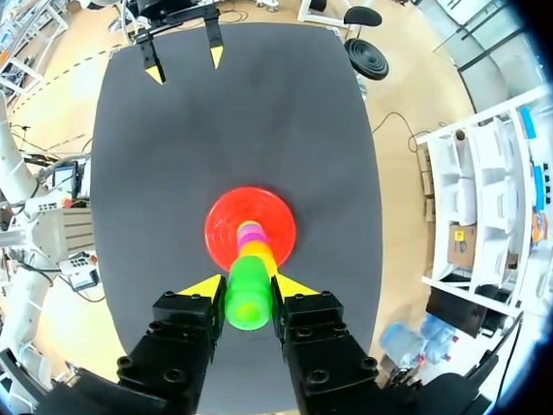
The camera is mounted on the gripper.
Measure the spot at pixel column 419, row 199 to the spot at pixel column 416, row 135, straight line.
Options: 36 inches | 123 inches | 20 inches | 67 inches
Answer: 20 inches
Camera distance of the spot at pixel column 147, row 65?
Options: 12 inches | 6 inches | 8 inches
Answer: 8 inches
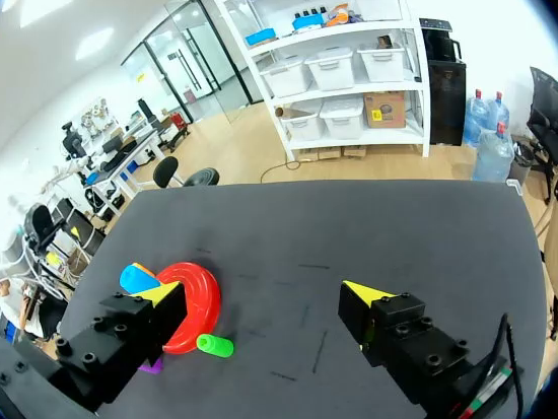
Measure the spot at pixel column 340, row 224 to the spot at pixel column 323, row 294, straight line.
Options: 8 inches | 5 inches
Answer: 5 inches
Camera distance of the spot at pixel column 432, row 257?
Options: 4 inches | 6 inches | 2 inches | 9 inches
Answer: 9 inches
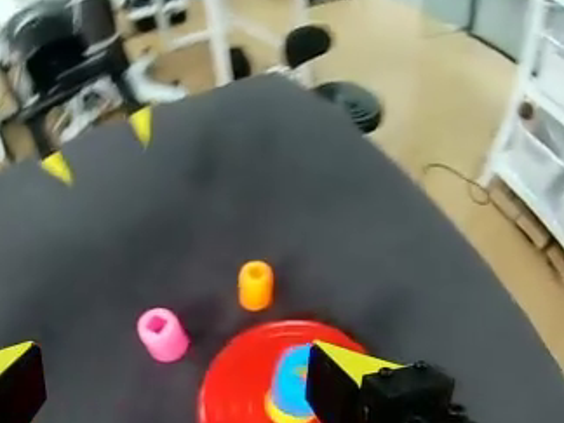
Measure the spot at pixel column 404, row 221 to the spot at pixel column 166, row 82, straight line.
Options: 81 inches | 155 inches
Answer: 81 inches
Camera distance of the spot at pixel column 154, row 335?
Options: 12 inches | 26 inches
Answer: 12 inches
